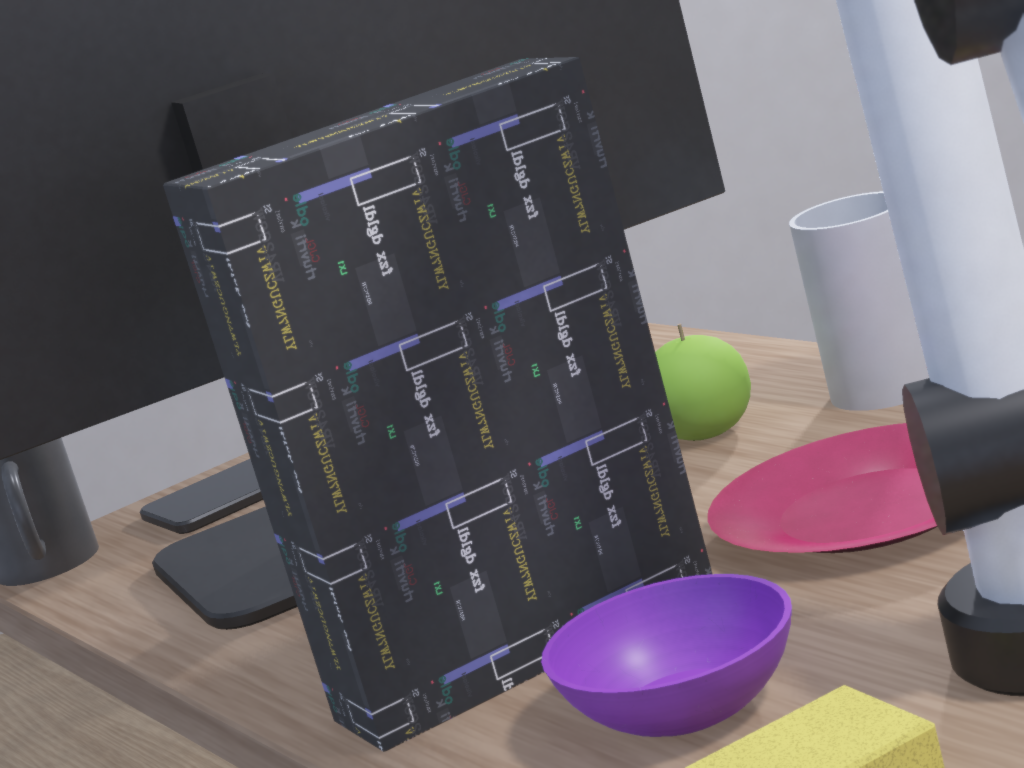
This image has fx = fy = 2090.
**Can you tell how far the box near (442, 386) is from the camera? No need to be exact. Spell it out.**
Nine hundred fifty-two millimetres.

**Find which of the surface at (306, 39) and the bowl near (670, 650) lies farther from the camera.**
The surface at (306, 39).

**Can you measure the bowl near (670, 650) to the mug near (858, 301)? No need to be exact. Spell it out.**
Three hundred thirty-one millimetres.

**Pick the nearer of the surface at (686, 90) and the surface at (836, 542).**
The surface at (836, 542).

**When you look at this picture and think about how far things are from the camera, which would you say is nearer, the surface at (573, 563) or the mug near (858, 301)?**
The surface at (573, 563).

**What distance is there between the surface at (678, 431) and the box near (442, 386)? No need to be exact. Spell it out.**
Three hundred eighteen millimetres.

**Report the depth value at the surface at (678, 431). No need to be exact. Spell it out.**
One thousand two hundred forty-one millimetres.

